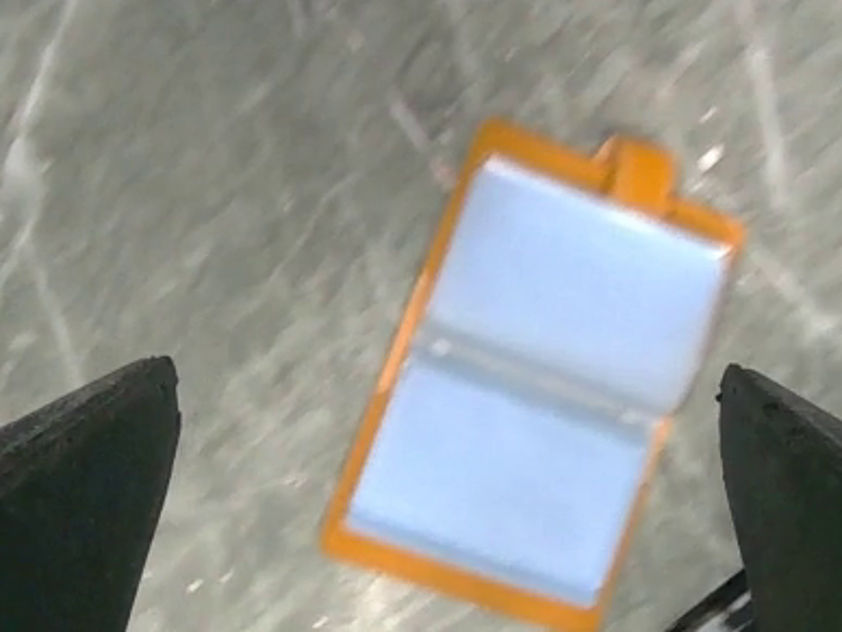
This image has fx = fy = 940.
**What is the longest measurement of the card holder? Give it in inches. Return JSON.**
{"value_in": 6.7}

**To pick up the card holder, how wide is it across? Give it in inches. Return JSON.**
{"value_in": 4.0}

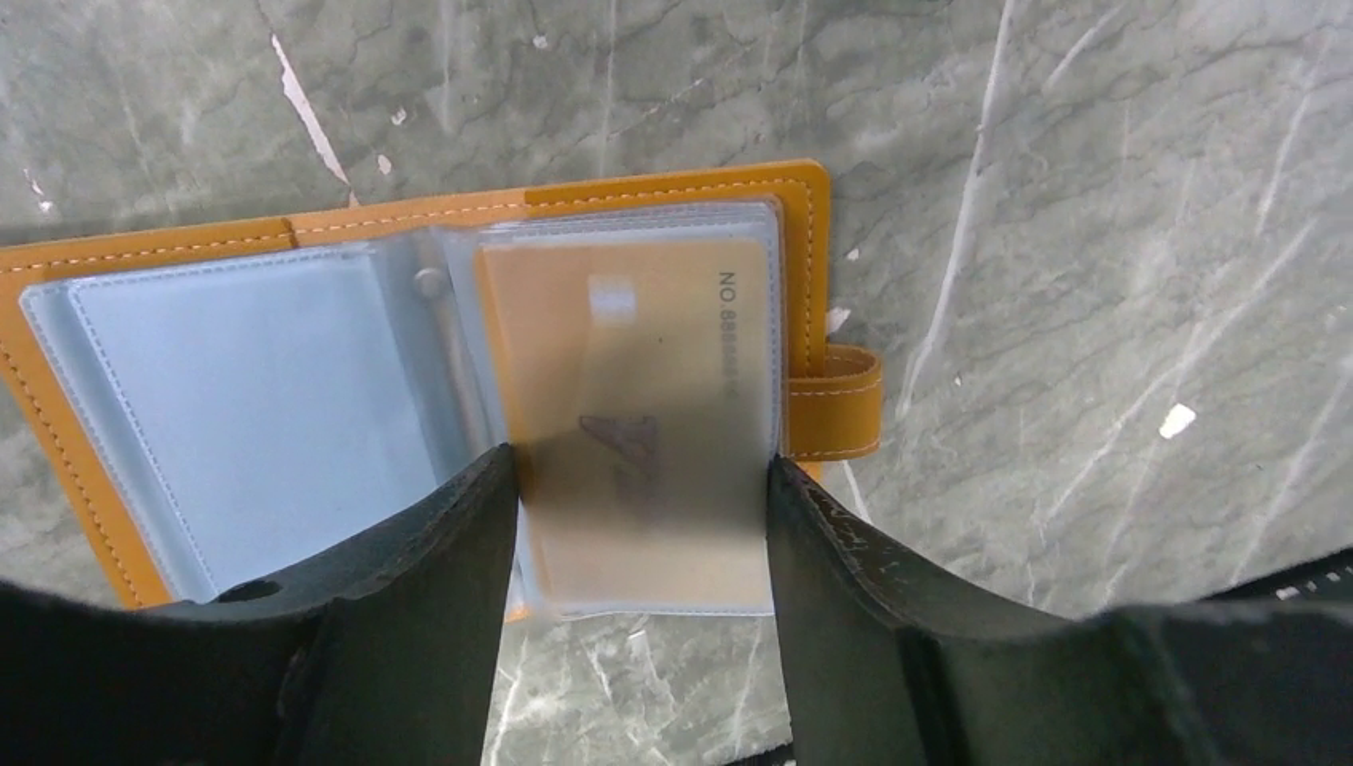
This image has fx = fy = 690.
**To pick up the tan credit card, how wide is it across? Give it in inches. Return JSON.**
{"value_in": 2.1}

